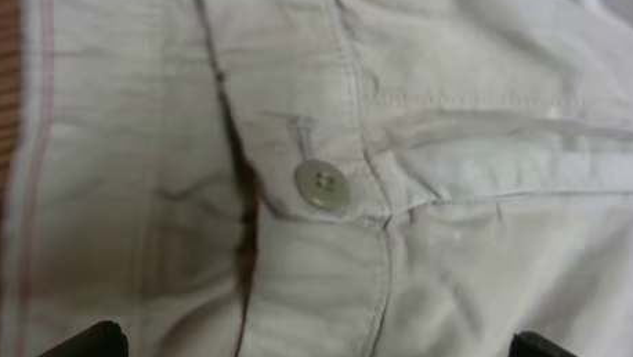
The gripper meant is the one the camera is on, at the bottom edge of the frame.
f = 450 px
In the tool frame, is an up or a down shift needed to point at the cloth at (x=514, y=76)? up
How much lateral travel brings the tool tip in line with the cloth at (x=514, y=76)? right: 7.0cm
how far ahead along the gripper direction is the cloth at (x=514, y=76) 9.1cm
